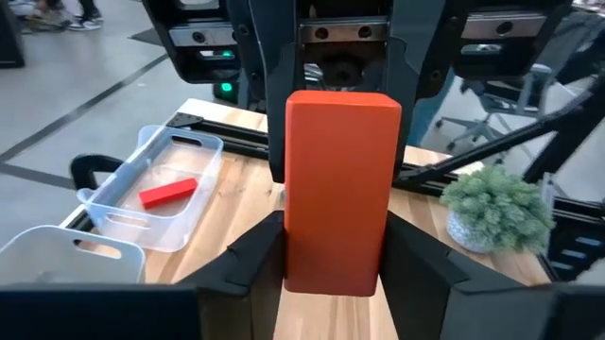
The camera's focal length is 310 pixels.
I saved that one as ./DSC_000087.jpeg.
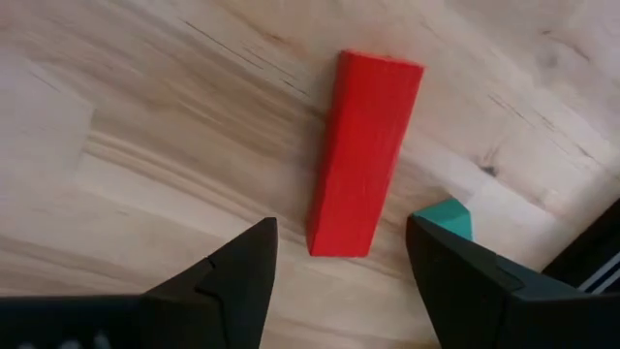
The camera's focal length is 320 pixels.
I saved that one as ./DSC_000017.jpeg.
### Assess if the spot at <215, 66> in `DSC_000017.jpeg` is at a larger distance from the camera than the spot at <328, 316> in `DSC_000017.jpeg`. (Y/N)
N

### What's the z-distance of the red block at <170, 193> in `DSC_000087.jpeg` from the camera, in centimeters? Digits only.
49.4

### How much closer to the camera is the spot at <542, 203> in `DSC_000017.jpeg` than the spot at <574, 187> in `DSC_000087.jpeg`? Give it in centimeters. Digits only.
196.8

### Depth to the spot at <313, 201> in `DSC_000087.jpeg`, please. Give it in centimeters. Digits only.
8.7

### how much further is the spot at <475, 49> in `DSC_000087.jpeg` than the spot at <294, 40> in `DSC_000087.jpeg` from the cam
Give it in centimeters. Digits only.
2.5

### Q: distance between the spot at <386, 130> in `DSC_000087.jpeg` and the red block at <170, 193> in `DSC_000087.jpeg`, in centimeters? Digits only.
47.9

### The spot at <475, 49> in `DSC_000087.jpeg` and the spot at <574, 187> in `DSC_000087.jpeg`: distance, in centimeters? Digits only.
270.6

